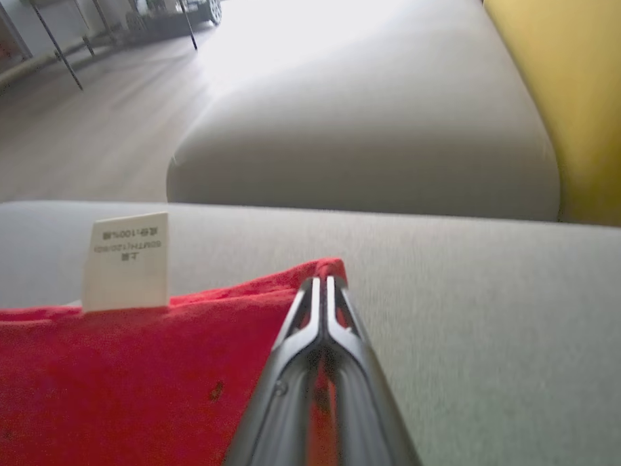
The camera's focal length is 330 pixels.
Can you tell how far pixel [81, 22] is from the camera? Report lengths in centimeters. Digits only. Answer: 227.5
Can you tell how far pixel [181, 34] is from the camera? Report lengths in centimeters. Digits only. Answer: 241.8
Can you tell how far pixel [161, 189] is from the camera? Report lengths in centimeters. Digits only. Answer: 111.0
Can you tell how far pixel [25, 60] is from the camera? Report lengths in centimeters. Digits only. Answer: 200.2
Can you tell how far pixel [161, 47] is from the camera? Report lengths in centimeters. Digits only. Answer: 229.8
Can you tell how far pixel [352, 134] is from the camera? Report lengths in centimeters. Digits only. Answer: 47.0
